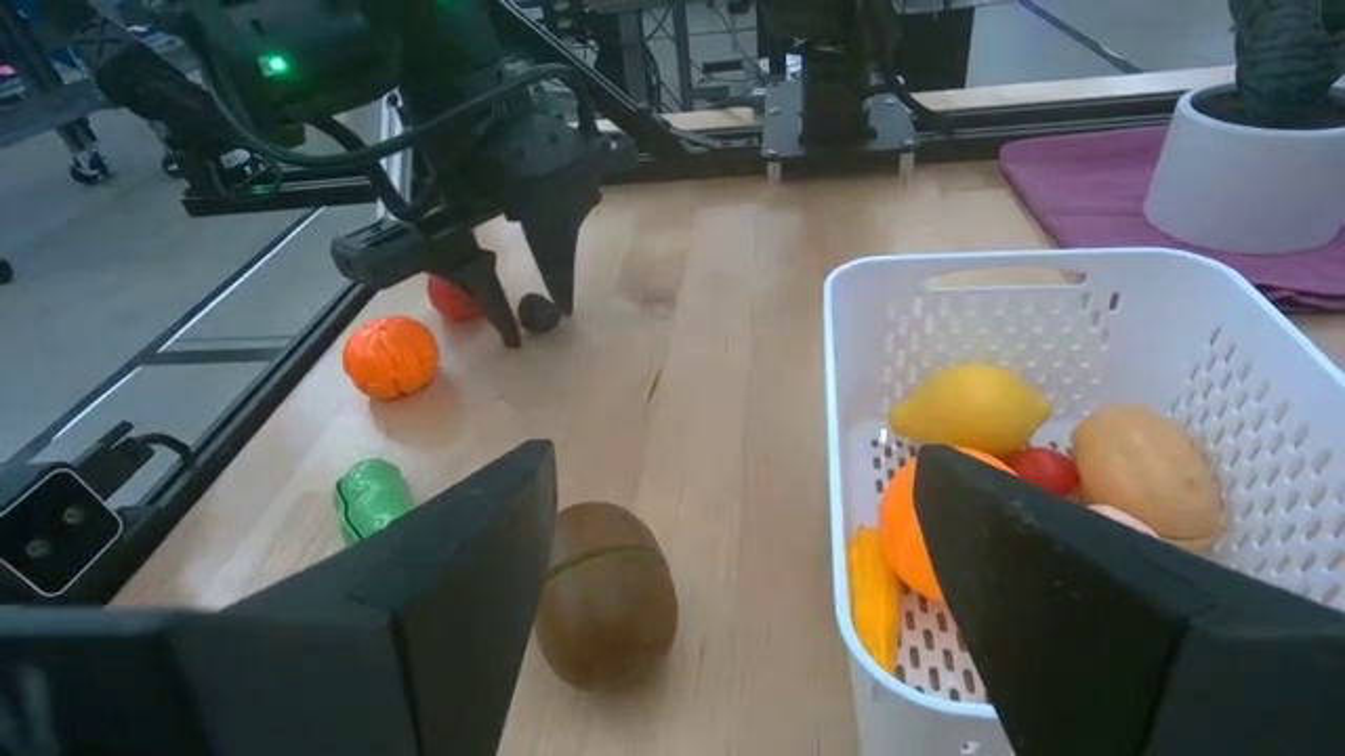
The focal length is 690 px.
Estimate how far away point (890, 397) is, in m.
0.32
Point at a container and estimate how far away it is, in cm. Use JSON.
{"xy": [1137, 326], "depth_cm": 28.0}
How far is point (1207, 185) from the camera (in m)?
0.39
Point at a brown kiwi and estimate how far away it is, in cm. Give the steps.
Pixel: (610, 595)
Endpoints: (596, 686), (625, 510)
Size in the image = √((625 - 596)² + (686 - 510)²) = 178 px
Actual size ≈ 6.0 cm
Distance = focal length · actual size / size in the image = 690 · 6.0 / 178 = 23.3 cm
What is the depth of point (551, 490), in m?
0.10
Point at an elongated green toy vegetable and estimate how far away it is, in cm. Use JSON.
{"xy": [375, 500], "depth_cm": 29.4}
